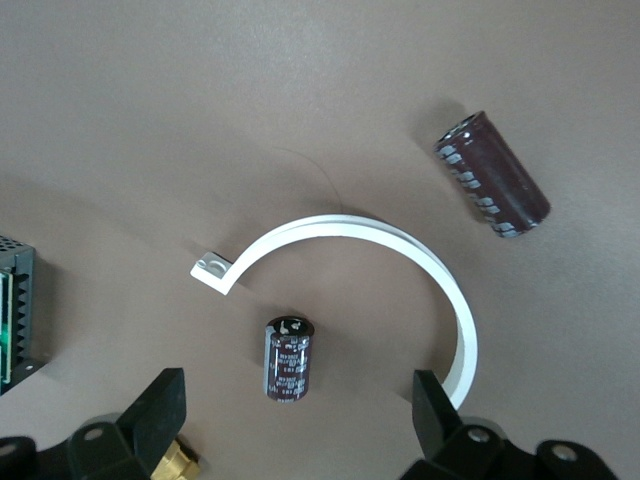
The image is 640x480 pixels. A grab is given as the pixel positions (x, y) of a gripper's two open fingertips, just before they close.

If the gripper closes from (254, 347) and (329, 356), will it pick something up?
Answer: Yes

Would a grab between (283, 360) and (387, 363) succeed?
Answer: No

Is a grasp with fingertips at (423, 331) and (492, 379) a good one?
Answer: Yes

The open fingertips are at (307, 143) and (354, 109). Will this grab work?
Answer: No

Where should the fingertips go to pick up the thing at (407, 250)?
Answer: [[367, 251], [391, 204]]

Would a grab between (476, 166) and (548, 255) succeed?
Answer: No

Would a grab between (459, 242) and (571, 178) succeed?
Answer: Yes

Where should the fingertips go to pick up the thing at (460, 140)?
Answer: [[446, 204], [530, 144]]

